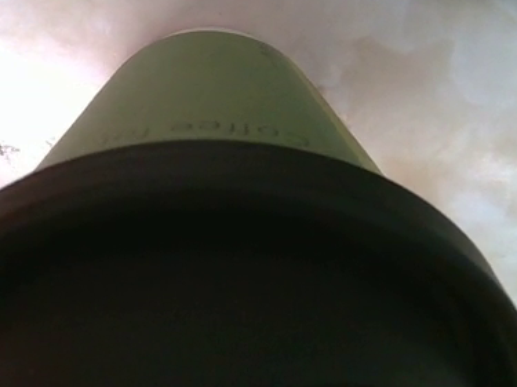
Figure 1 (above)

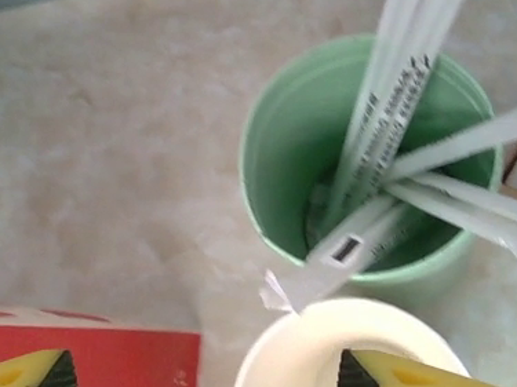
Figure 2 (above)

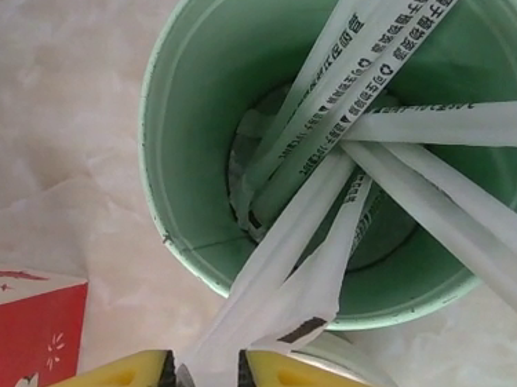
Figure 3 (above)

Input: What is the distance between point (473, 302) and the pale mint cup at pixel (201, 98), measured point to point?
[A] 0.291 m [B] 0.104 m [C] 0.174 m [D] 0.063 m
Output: C
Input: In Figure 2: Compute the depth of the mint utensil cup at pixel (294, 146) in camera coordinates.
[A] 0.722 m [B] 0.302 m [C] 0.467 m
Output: B
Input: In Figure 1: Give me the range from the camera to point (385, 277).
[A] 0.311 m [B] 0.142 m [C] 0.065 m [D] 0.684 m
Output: C
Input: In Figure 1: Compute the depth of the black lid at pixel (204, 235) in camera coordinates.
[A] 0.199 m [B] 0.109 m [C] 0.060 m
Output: C
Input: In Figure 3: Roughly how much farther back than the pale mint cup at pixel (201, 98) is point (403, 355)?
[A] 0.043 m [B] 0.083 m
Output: B
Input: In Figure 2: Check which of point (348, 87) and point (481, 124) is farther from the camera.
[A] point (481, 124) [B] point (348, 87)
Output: B
